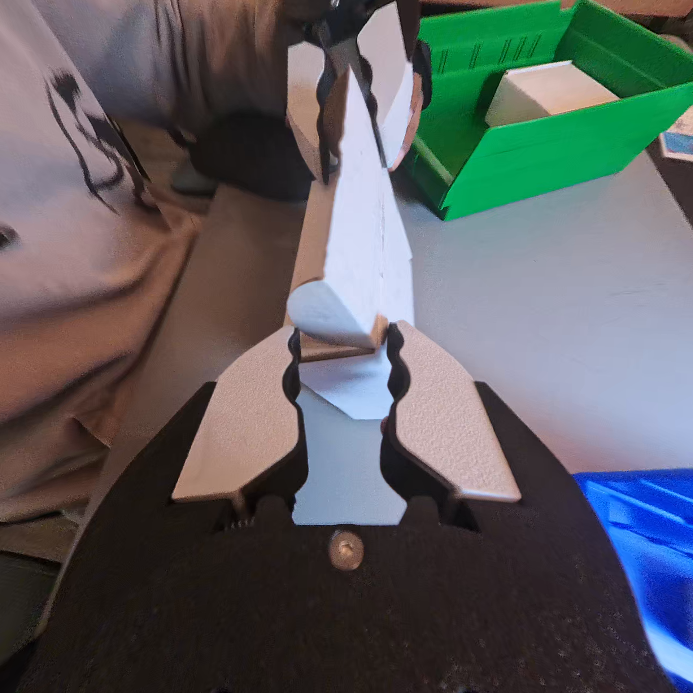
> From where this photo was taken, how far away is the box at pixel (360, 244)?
It's roughly 13.0 cm from the lens.
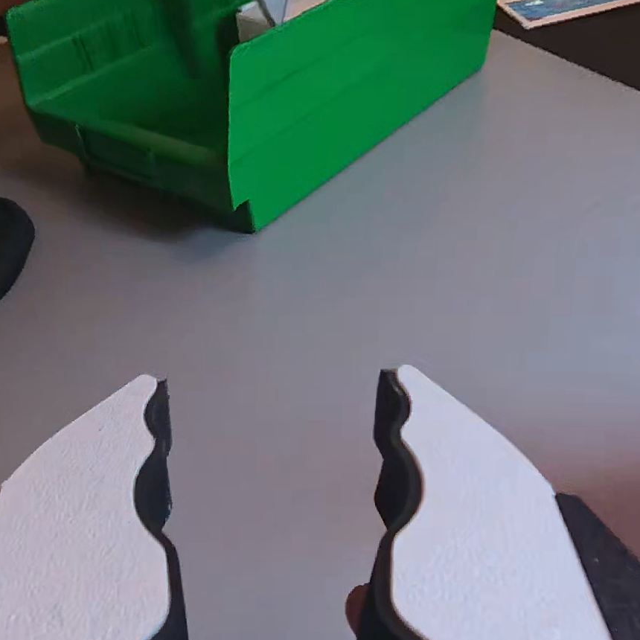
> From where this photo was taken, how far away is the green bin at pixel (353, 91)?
It's roughly 38.7 cm from the lens.
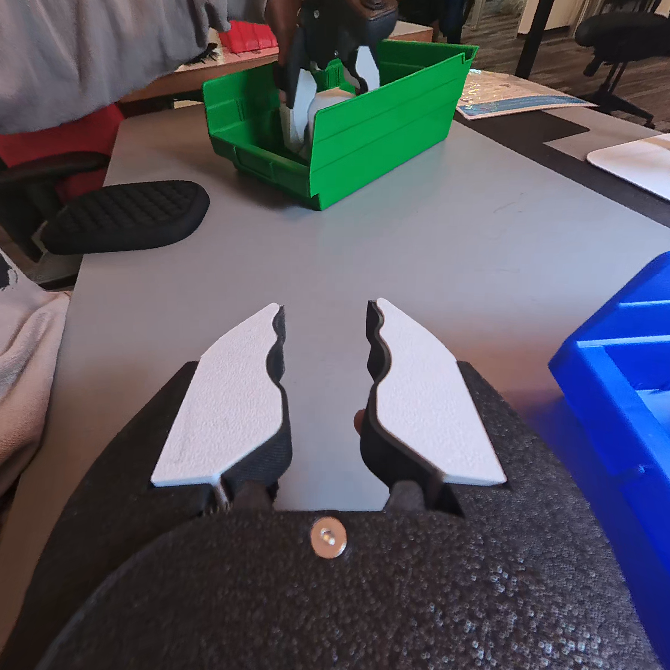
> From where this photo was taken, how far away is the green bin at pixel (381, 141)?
It's roughly 34.5 cm from the lens.
